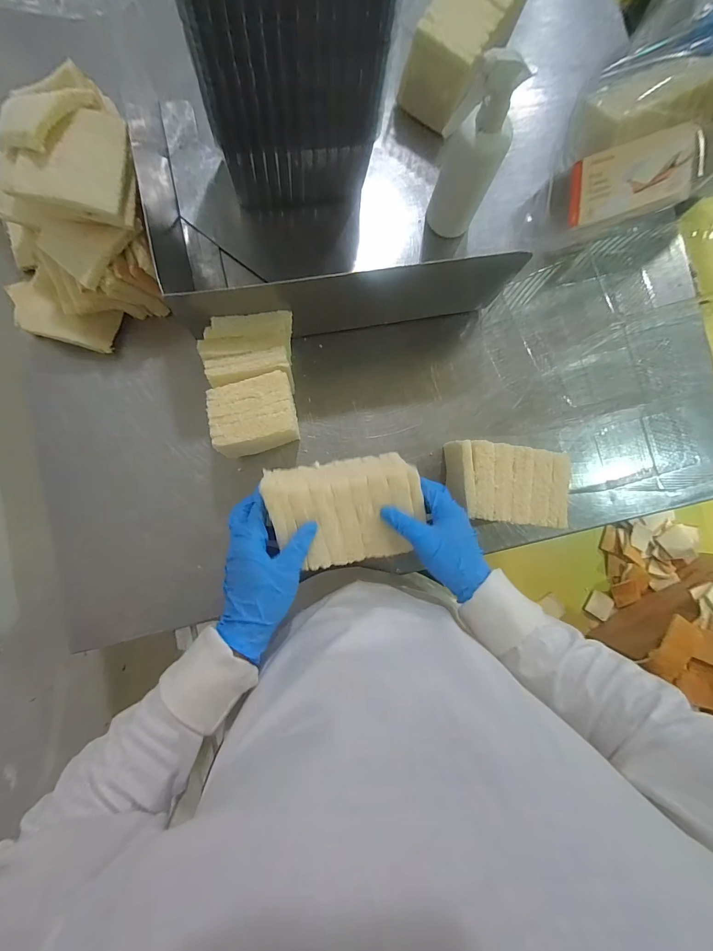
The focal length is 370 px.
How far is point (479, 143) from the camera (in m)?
0.434
